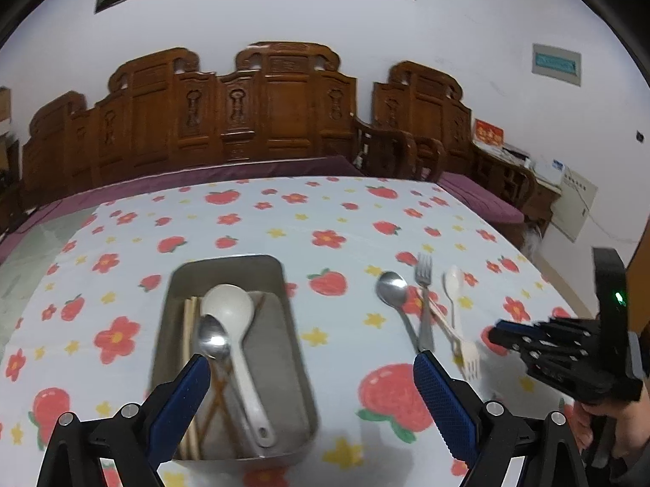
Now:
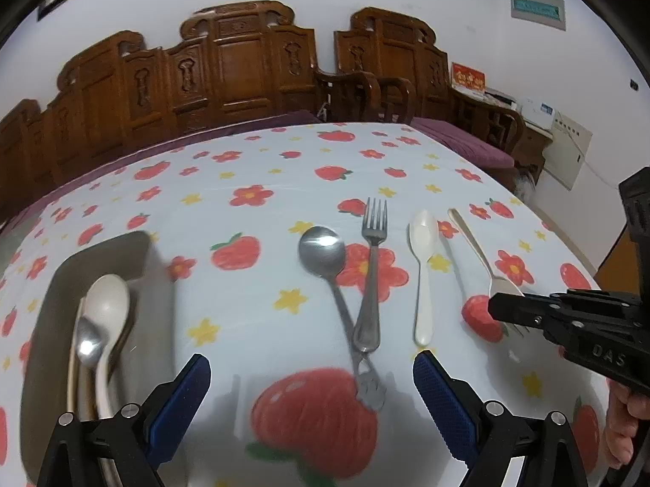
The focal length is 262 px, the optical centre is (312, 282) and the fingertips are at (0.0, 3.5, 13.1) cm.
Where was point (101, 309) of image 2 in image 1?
[223, 312]
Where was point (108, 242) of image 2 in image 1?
[231, 258]
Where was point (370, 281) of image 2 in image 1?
[424, 312]
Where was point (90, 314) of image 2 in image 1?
[214, 315]
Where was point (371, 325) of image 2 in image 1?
[427, 339]
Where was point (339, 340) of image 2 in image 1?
[409, 347]
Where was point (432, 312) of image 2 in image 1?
[463, 335]
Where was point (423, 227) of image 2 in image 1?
[454, 277]
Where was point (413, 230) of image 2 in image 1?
[447, 278]
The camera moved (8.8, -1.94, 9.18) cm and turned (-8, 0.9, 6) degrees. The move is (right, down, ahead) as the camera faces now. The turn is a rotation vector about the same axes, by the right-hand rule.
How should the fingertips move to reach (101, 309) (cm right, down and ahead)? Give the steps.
Same point in image 1: (223, 312)
Lens distortion: too large to triangulate
Estimated depth: about 17.3 cm
Right of the camera: about -18.6 cm
Down from the camera: about 2.3 cm
Offset = (right, down, depth) - fingertips = (-18.6, 2.3, 17.3) - (0.0, 3.5, 13.1) = (-18.6, -1.2, 4.2) cm
Between the fingers? no
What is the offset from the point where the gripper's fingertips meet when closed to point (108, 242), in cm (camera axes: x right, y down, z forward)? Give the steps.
Same point in image 1: (231, 258)
Lens distortion: too large to triangulate
Estimated depth: about 18.2 cm
Right of the camera: about -18.6 cm
Down from the camera: about -3.7 cm
Offset = (right, down, depth) - fingertips = (-18.6, -3.7, 18.2) - (0.0, 3.5, 13.1) = (-18.6, -7.2, 5.1) cm
Between the fingers? no
